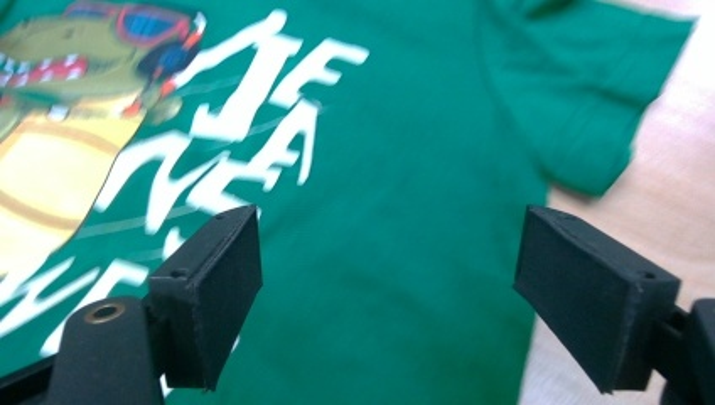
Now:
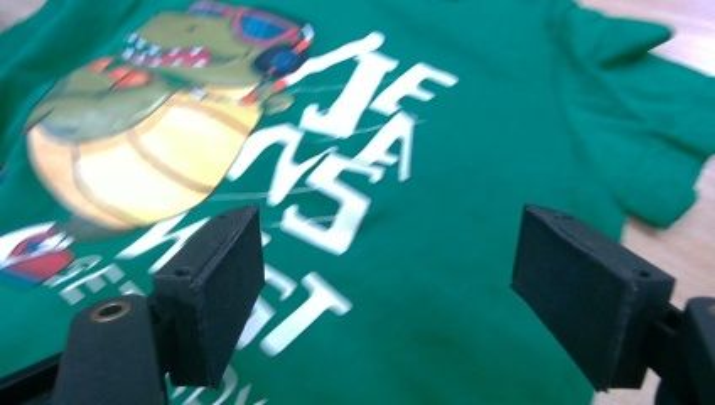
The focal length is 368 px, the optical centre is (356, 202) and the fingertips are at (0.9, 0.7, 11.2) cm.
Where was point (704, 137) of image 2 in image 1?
[640, 84]
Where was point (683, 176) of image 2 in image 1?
[618, 133]
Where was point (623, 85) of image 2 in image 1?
[551, 35]
